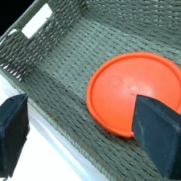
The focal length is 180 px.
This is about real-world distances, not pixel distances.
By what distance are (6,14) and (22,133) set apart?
72.0 centimetres

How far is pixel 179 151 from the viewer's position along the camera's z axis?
7.3 cm

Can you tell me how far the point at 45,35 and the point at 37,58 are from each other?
5.5cm

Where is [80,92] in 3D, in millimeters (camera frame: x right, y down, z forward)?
(-20, 5, 339)

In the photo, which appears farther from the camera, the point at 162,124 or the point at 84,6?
the point at 84,6

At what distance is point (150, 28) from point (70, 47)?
0.167 m

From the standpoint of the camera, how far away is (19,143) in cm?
7.9

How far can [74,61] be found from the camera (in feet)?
1.243

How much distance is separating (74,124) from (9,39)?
20.9 cm

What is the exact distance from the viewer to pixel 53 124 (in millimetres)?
194

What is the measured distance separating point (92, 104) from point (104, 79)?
5.2 centimetres

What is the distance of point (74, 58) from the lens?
0.383m

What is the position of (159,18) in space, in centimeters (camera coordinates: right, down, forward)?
(11.8, -12.4, 32.6)

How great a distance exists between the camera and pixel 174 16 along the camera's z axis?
0.998 feet

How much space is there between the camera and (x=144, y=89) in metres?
0.291

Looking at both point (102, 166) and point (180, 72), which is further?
point (180, 72)

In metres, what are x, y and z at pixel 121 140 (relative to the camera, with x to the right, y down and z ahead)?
(0.047, 0.076, 0.277)

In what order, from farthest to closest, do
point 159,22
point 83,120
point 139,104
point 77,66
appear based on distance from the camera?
point 77,66 → point 159,22 → point 83,120 → point 139,104

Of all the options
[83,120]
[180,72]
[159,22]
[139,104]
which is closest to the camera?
[139,104]

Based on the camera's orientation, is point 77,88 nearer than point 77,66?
Yes

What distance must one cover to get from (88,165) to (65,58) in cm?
22.8

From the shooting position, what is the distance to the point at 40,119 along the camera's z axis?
13.59 inches

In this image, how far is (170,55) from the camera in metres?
0.316
